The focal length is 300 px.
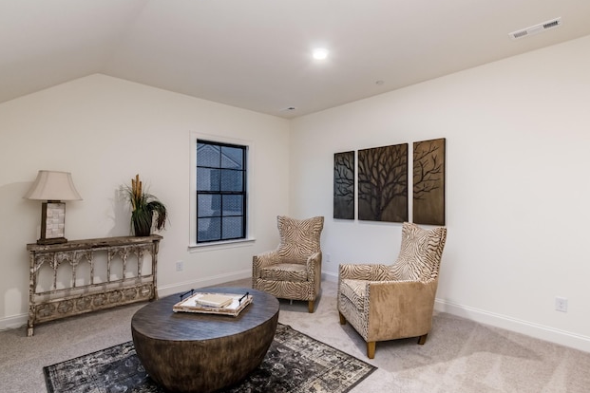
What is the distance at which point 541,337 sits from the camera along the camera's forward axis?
2719mm

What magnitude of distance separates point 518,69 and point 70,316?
5007 mm

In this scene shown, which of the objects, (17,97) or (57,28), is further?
(17,97)

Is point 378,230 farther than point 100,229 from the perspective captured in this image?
Yes

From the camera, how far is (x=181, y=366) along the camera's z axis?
172cm

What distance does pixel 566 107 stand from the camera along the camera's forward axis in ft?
8.69

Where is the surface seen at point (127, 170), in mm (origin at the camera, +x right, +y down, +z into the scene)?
(-1981, -309, 3597)

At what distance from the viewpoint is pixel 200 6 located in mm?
2161

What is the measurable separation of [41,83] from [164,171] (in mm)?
1475

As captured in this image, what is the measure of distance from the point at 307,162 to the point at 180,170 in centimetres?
197

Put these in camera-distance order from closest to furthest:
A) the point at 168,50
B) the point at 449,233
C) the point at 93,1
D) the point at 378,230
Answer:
the point at 93,1, the point at 168,50, the point at 449,233, the point at 378,230

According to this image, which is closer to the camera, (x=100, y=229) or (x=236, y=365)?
(x=236, y=365)

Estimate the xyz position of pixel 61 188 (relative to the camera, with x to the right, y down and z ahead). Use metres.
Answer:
(-2.18, -0.08, 2.84)

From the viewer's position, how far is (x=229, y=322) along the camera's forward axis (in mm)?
1970

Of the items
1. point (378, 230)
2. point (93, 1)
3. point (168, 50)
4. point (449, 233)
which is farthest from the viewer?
point (378, 230)

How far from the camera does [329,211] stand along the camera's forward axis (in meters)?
4.65

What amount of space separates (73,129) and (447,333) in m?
4.27

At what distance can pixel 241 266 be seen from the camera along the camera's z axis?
15.4 ft

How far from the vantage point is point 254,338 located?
1.88m

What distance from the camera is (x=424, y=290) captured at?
2480 mm

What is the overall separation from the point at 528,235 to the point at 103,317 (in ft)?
13.9

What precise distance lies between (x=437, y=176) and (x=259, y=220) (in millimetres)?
2696

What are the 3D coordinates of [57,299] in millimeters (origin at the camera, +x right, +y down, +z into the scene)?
(-2332, 1012, 2981)
